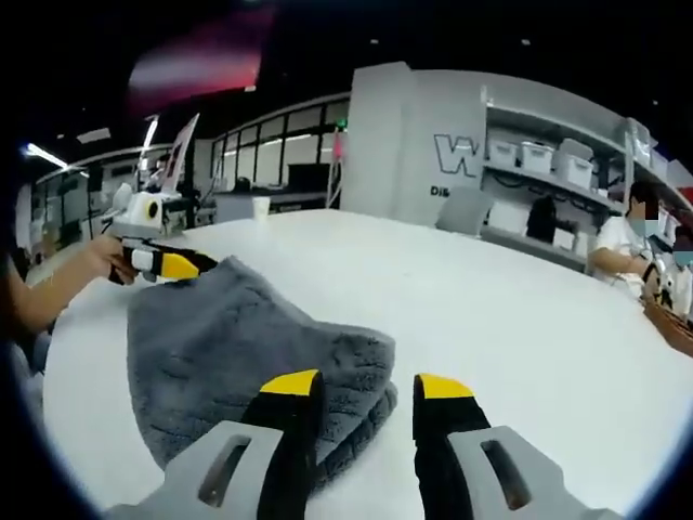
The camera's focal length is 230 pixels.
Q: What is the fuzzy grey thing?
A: It is a towel or cloth.
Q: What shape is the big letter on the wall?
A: It is shaped like a W.
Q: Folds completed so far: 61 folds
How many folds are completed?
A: 61 folds have been completed so far.
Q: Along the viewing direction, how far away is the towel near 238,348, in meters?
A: 0.14 metres
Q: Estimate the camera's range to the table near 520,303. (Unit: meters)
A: 0.34 metres
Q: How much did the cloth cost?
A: Can't tell from the photo.
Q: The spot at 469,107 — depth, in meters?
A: 1.89 metres
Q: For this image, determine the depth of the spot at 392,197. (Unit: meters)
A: 2.53 metres
